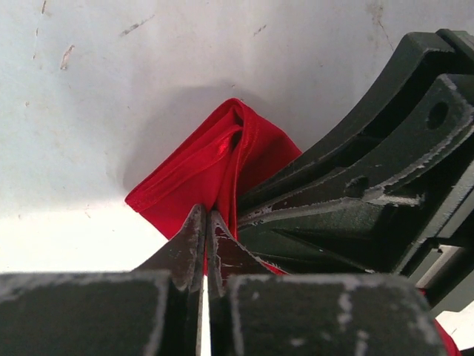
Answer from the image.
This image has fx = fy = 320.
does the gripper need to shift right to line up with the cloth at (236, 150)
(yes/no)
Yes
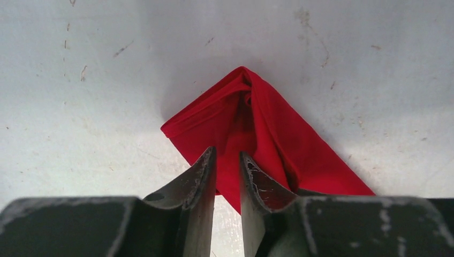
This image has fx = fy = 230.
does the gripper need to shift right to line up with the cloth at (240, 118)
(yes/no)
Yes
